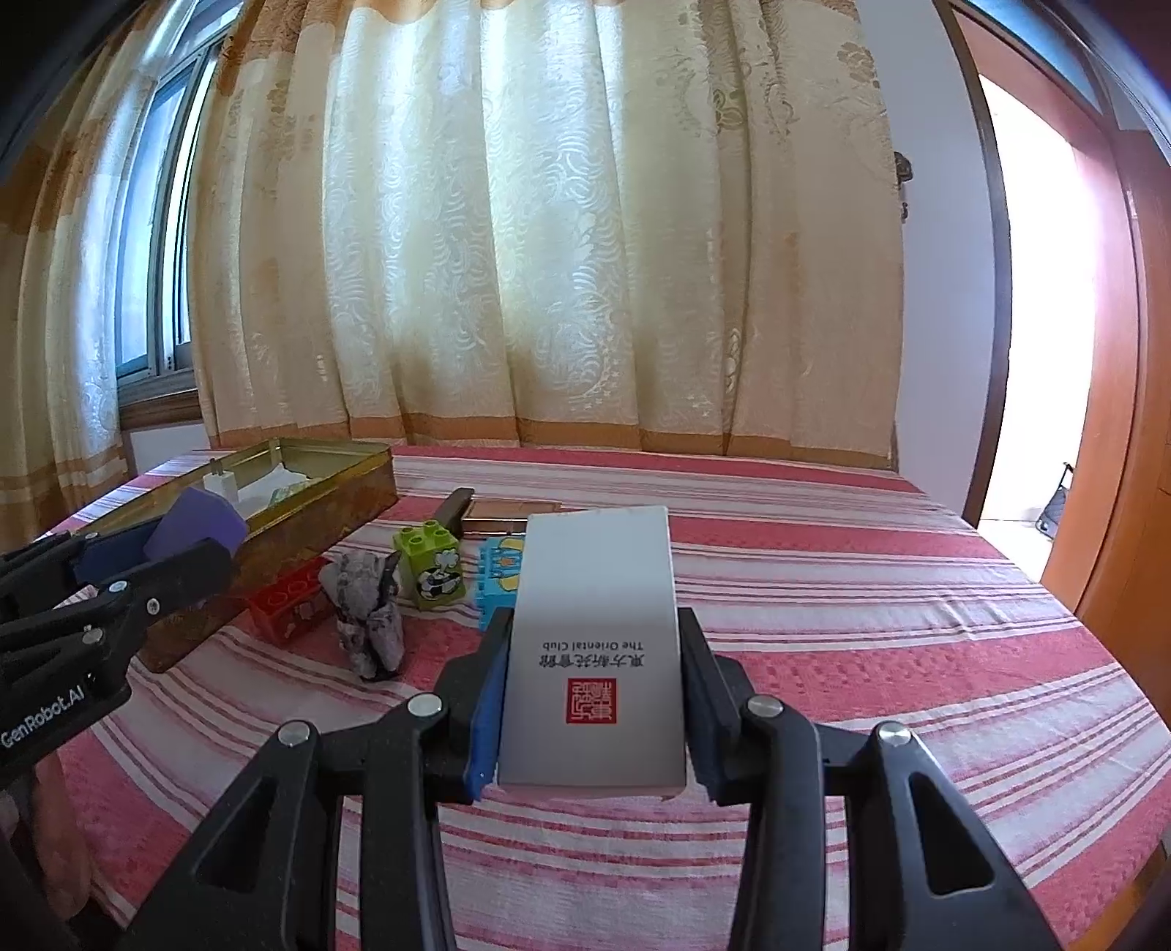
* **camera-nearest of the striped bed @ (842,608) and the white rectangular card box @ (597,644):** white rectangular card box
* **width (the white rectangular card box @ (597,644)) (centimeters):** 4
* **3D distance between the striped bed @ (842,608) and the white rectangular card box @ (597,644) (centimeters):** 22
